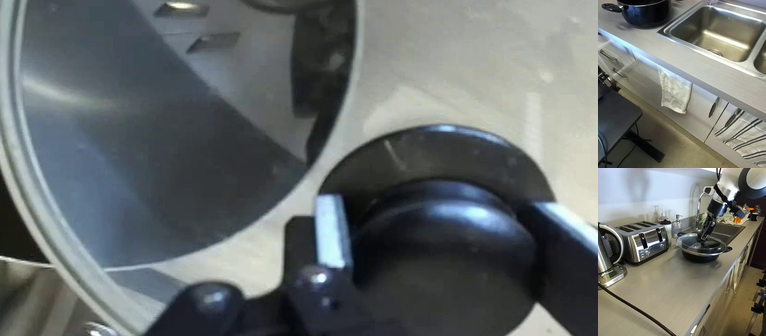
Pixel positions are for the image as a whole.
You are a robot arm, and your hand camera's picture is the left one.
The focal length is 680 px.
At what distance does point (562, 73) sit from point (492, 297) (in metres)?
0.22

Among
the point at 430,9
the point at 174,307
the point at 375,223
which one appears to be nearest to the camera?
the point at 174,307

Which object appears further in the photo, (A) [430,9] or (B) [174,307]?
(A) [430,9]

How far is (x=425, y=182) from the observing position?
16.0 cm

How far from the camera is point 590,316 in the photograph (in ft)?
0.45

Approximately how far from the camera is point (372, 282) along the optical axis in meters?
0.15

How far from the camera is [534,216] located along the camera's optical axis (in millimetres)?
163

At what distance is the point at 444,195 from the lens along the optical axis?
15.4 cm

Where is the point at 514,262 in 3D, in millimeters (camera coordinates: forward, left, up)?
(150, -48, -21)

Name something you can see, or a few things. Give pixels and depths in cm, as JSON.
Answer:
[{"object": "lid", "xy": [458, 60], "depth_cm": 34.1}]

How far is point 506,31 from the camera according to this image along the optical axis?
32.9cm

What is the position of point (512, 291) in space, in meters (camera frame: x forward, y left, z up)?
(0.152, -0.048, -0.028)

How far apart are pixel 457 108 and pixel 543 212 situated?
20.6 centimetres

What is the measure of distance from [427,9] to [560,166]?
5.00 inches

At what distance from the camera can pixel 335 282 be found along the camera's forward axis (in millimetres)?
124

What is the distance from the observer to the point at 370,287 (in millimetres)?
153

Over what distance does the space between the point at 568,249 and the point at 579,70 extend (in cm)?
22.0

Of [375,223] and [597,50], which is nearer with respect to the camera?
[375,223]
